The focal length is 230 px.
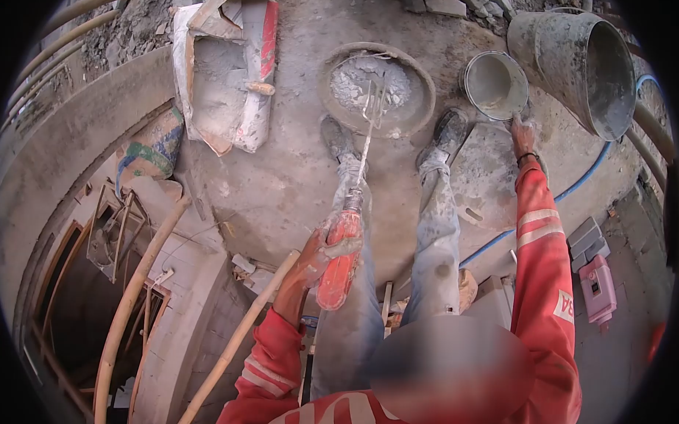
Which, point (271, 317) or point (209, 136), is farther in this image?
point (209, 136)

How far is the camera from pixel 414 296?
1.678 feet

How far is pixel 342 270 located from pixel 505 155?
802mm

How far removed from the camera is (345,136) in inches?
28.94

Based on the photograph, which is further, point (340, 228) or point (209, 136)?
point (209, 136)

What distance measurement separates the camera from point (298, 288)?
1.123 feet

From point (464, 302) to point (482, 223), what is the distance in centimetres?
60.3

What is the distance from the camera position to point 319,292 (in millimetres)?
337

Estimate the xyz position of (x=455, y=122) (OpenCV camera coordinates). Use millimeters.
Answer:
(382, -294, 631)

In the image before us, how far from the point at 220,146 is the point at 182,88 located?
27.4 centimetres

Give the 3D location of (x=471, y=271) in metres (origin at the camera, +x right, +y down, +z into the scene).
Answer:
(0.892, 0.399, 1.301)

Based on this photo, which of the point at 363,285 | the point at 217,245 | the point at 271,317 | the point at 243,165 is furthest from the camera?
the point at 217,245

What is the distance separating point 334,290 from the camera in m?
0.34

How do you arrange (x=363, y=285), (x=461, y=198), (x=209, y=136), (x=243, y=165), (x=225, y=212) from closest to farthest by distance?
(x=363, y=285)
(x=209, y=136)
(x=461, y=198)
(x=243, y=165)
(x=225, y=212)

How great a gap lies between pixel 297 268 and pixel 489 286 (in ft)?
4.96

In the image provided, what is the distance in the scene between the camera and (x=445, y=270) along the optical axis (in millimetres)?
482

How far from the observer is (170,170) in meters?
0.78

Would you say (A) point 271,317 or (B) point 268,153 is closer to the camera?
(A) point 271,317

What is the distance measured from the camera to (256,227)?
135.8cm

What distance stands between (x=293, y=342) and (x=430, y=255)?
0.38 m

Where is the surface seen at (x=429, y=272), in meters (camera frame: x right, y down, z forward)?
(0.221, 0.148, 0.510)

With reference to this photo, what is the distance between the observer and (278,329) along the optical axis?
1.012 feet

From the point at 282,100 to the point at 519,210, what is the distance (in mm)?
786
